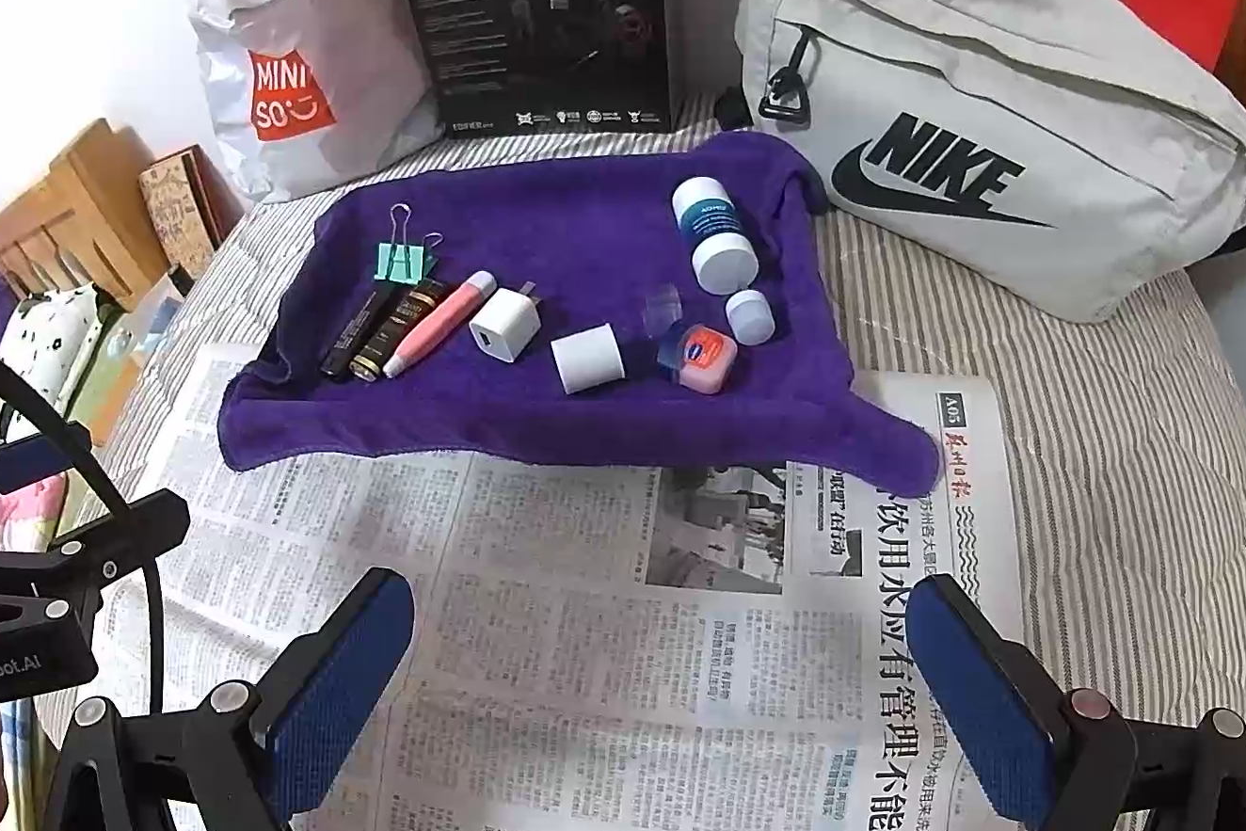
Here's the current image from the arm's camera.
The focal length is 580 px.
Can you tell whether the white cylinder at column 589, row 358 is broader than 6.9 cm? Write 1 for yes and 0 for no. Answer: 0
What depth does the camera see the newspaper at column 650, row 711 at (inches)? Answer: 8.3 in
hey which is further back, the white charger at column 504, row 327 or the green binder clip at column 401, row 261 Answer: the green binder clip
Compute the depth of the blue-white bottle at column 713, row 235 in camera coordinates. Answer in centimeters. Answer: 31.5 cm
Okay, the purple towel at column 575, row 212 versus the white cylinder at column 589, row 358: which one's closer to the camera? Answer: the white cylinder
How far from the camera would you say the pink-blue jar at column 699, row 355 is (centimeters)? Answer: 28.5 cm
